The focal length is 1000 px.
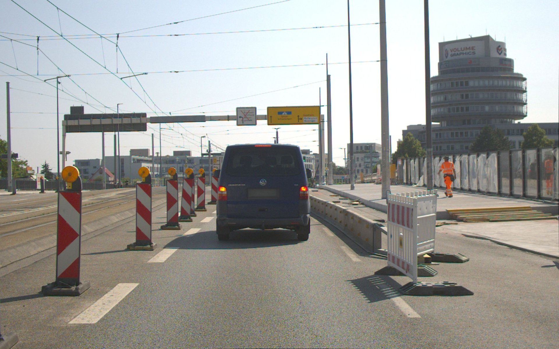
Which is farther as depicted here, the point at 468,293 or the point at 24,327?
the point at 468,293

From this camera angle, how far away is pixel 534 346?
8479 millimetres

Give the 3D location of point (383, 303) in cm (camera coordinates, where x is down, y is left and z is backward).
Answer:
(147, -118, -1113)

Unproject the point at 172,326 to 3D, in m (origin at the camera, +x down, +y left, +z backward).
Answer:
(1.45, 0.99, -9.39)

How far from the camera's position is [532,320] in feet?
32.6

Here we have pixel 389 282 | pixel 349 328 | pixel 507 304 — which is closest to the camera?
pixel 349 328

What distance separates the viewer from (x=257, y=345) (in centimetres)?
847

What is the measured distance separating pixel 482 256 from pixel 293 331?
8.61 m

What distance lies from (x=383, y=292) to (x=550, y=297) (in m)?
1.94

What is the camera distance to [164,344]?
27.8 ft

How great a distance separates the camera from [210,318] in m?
9.92

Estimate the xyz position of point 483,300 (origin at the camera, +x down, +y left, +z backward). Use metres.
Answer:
(1.47, -2.34, -11.37)

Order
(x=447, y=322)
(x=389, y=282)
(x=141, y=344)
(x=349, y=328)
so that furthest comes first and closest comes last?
(x=389, y=282) > (x=447, y=322) > (x=349, y=328) > (x=141, y=344)

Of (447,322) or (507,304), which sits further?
(507,304)

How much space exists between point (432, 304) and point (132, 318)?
11.1 ft

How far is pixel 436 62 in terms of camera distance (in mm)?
31357

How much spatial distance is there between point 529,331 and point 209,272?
594 centimetres

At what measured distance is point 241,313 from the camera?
10.3m

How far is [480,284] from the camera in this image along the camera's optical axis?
1281 centimetres

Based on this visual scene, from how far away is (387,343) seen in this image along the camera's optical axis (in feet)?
28.2

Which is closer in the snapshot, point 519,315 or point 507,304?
point 519,315

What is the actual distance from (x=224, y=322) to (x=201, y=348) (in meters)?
1.47

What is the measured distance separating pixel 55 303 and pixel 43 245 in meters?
6.59
